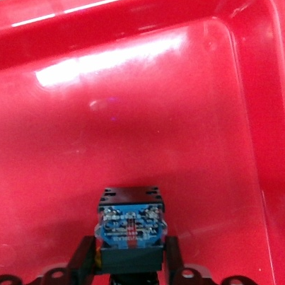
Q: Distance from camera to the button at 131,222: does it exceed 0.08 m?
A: yes
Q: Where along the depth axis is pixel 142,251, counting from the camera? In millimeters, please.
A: 138
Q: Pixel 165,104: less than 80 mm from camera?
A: no
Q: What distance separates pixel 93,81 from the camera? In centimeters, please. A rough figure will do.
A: 16
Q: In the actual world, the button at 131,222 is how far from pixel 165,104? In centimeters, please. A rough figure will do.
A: 7
